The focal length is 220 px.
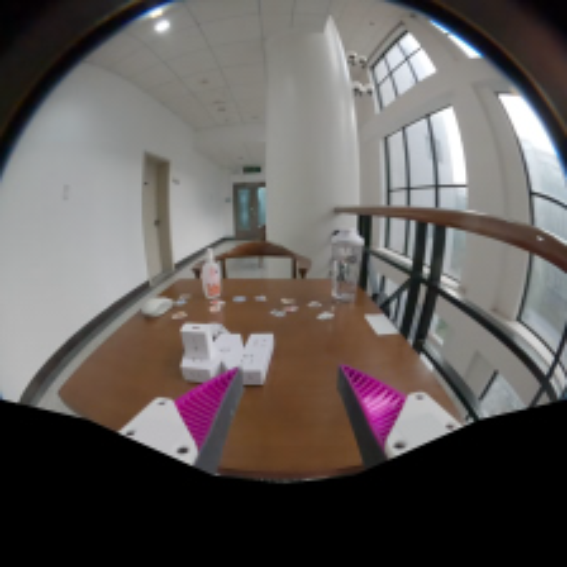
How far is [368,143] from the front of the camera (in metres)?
5.582

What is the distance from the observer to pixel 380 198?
5779 millimetres

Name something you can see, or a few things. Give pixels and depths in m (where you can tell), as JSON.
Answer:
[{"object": "long brown table", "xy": [292, 380], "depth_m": 0.327}, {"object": "white sheet", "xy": [383, 325], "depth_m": 0.489}, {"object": "power strip", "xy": [221, 350], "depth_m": 0.346}, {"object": "dark railing", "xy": [472, 221]}]

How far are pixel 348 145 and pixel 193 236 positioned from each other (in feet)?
13.514

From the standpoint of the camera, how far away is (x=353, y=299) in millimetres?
610

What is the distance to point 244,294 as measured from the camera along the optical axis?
0.681m

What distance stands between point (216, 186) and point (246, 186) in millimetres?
1194

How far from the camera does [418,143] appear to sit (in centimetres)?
370.3

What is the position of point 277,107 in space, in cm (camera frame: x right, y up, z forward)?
(-5.9, 152.6, 147.3)

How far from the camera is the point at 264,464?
0.183 m

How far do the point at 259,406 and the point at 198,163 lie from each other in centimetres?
568.1

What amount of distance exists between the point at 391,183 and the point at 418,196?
147.3cm

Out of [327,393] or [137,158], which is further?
[137,158]

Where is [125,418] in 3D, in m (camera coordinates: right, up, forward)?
(-0.229, -0.197, 0.204)

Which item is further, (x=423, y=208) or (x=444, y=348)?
(x=444, y=348)

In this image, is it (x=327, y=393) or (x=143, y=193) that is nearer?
(x=327, y=393)

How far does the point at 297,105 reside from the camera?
1.379 meters

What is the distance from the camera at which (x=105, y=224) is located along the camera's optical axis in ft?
5.982
